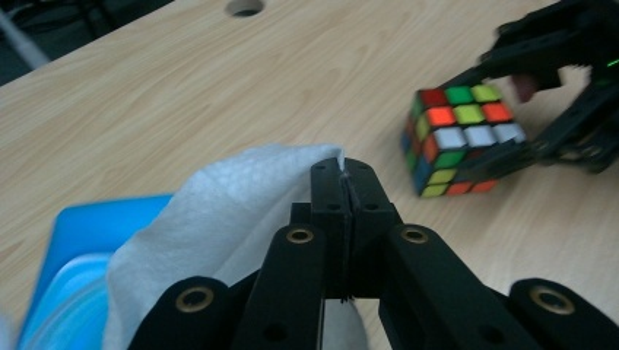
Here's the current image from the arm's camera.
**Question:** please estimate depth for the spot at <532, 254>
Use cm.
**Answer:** approximately 20.8 cm

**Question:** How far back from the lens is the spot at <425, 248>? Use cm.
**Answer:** approximately 6.8 cm

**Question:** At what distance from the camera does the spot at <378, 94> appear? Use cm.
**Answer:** approximately 29.8 cm

